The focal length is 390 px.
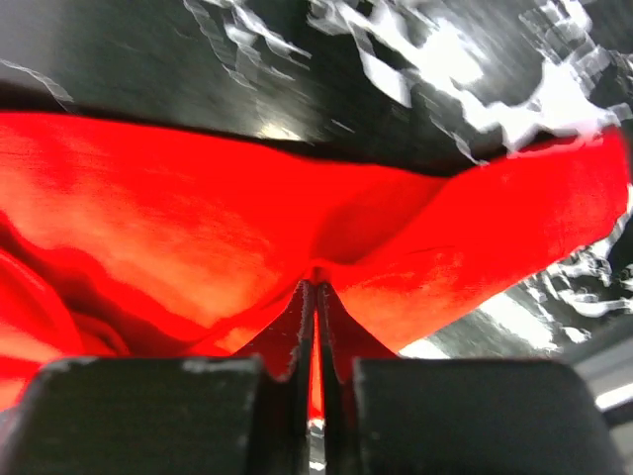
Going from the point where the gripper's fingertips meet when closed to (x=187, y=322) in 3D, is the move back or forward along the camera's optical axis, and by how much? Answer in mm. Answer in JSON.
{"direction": "forward", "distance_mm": 33}

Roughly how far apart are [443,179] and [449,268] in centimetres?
3.3

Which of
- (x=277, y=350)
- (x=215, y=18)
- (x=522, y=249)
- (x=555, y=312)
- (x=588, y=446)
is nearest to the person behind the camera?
(x=588, y=446)

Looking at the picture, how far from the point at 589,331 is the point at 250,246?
0.496 feet

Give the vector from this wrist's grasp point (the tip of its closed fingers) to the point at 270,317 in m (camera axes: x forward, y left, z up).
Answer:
(0.024, 0.021, -0.014)

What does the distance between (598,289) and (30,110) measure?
0.225 meters

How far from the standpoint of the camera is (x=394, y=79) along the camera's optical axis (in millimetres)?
117

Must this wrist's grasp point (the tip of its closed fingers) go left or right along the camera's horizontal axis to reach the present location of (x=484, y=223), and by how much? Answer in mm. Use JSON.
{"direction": "right", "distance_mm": 58}

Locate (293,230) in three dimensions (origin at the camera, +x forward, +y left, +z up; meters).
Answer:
(0.151, 0.011, 0.005)

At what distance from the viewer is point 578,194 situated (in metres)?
0.125

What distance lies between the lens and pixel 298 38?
11.3 cm

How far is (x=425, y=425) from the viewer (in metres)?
0.031

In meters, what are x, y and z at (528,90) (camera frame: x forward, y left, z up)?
(0.114, -0.062, 0.045)

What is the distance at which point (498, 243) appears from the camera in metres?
0.135

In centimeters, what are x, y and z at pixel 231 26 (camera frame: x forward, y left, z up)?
(11.3, 2.6, 6.3)

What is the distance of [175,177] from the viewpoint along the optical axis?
142 millimetres

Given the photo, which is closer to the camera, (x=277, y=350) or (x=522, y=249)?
(x=277, y=350)

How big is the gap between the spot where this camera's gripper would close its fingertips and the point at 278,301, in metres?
0.028

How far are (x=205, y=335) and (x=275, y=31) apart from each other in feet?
0.445

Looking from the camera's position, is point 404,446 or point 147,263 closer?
point 404,446

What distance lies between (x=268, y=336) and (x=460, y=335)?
116 millimetres

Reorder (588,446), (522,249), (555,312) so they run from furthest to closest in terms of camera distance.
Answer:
1. (555,312)
2. (522,249)
3. (588,446)

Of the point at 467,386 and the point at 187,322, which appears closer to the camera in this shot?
the point at 467,386

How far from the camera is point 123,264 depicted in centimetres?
16.6

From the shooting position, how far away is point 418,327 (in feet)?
0.526

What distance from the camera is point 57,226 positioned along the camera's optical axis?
0.503 feet

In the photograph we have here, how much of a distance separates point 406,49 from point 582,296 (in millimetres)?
122
